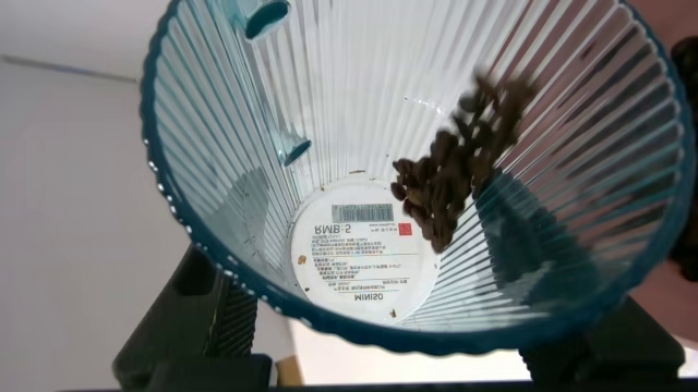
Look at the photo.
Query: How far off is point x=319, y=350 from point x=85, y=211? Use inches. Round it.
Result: 12
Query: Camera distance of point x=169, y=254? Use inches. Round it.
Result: 16
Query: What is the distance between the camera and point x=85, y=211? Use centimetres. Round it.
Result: 38
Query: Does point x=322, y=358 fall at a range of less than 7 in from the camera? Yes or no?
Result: no
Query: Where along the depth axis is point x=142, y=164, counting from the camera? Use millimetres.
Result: 432
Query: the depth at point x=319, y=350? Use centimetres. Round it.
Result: 40
